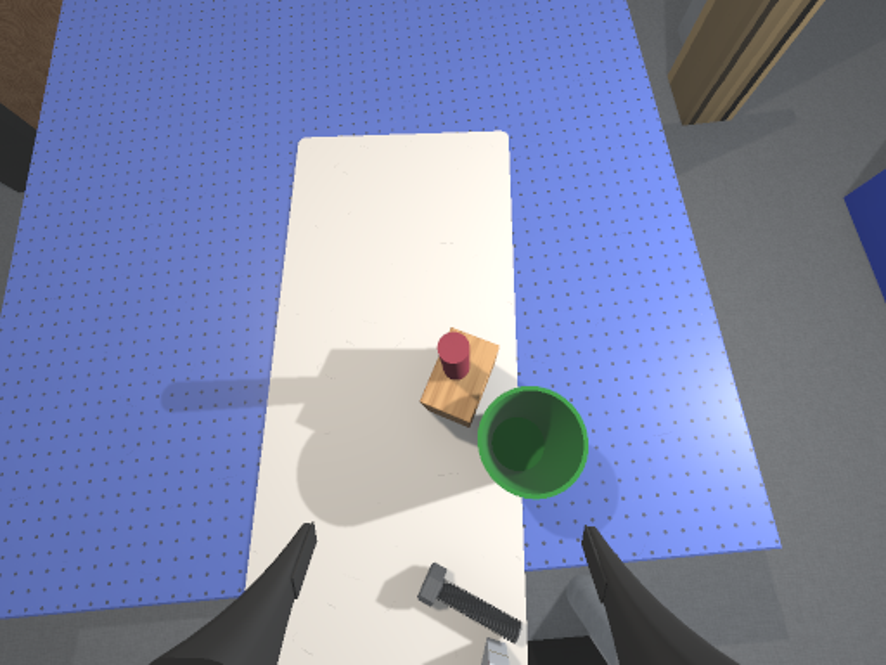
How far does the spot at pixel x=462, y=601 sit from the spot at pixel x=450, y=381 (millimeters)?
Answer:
163 mm
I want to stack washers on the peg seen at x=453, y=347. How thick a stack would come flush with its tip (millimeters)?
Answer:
60 mm
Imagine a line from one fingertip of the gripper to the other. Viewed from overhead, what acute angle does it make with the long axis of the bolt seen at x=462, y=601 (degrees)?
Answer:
26°
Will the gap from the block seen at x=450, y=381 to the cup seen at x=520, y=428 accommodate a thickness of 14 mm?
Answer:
nope
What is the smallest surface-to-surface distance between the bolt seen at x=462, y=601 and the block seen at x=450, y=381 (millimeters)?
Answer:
105 mm
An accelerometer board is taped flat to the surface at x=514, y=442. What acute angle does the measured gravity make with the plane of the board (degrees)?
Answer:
90°
